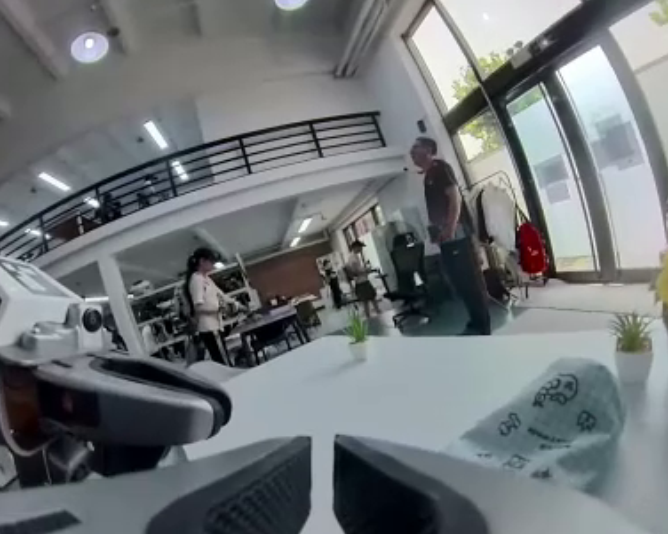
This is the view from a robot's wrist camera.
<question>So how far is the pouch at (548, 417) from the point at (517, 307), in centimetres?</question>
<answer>318.2 cm</answer>
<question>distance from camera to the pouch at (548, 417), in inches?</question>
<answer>7.4 in</answer>
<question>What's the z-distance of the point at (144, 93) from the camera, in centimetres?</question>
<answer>365.8 cm</answer>
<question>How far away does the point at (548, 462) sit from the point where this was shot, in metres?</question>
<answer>0.152 m</answer>
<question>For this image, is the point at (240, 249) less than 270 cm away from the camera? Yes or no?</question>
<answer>no</answer>
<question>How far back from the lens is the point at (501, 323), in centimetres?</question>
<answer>248.2 cm</answer>
